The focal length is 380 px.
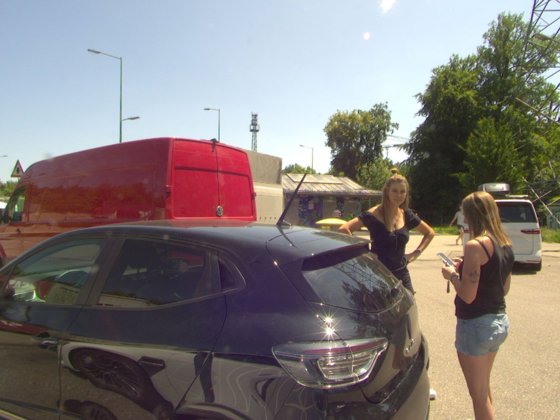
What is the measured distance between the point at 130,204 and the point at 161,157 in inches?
32.3

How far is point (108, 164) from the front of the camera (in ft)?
18.9

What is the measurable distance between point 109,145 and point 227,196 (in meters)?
1.97

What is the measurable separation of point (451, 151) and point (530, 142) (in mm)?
10351

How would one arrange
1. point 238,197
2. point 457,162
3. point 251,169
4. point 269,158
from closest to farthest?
point 238,197
point 251,169
point 269,158
point 457,162

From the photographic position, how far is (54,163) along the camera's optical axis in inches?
270

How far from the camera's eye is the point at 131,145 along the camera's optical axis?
5503 millimetres

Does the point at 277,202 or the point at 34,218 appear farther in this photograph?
the point at 277,202

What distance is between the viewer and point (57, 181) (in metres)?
6.70

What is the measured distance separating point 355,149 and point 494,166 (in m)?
32.9

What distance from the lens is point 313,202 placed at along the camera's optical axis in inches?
1168

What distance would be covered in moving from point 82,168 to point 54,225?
3.79ft

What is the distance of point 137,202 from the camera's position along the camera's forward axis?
5.22 metres

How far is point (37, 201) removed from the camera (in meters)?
7.08

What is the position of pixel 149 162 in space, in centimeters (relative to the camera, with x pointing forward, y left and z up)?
(515, 175, 62)

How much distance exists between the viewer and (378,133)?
63.2 meters

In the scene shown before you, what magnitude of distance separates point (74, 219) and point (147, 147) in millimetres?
2039

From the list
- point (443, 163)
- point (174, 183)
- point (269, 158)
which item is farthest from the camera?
point (443, 163)

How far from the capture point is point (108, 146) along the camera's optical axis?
584 cm

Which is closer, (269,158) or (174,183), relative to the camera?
(174,183)

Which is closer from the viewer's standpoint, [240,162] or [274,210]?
[240,162]

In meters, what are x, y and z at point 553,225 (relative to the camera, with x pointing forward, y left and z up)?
(37.73, -27.28, -1.46)

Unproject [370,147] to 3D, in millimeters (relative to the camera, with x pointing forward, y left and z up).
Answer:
(62431, -14896, 9758)
